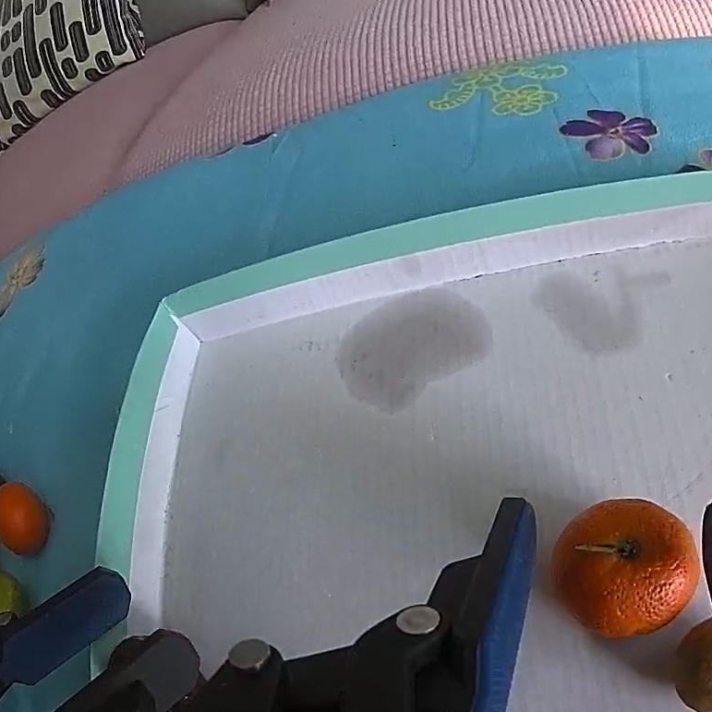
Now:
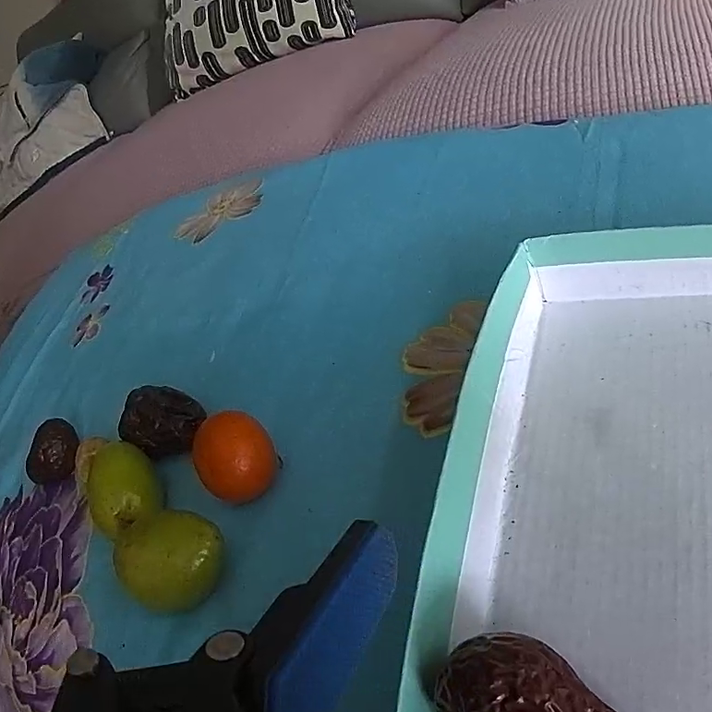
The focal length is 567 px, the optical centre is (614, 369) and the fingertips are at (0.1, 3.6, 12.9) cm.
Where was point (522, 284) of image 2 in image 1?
[168, 336]
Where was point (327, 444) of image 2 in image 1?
[75, 495]
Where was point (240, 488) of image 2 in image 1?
[23, 544]
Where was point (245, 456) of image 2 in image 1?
[20, 519]
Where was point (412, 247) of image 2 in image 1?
[132, 297]
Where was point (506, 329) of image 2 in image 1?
[154, 381]
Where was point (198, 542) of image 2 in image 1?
[4, 594]
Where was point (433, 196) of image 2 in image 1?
[152, 240]
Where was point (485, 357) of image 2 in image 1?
[133, 412]
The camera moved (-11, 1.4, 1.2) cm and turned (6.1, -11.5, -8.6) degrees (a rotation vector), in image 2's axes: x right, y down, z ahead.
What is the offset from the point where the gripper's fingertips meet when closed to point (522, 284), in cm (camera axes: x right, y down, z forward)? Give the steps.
In image 1: (168, 336)
Lens distortion: too large to triangulate
Estimated depth ≈ 20.4 cm
Right of the camera = (x - centre x) × depth / focal length = (522 - 614) × 20.4 / 567 = -3.3 cm
Down from the camera = (y - centre y) × depth / focal length = (284 - 369) × 20.4 / 567 = -3.1 cm
From the fingertips = (right, down, depth) - fingertips = (-3.3, -3.1, 20.4) - (0.1, 3.6, 12.9) = (-3.4, -6.7, 7.5) cm
Between the fingers? no
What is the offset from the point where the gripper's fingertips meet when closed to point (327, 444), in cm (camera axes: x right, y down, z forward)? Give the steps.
In image 1: (75, 495)
Lens distortion: too large to triangulate
Estimated depth ≈ 19.7 cm
Right of the camera ≈ -11.0 cm
Down from the camera ≈ 2.9 cm
From the fingertips = (right, down, depth) - fingertips = (-11.0, 2.9, 19.7) - (0.1, 3.6, 12.9) = (-11.1, -0.7, 6.8) cm
Between the fingers? no
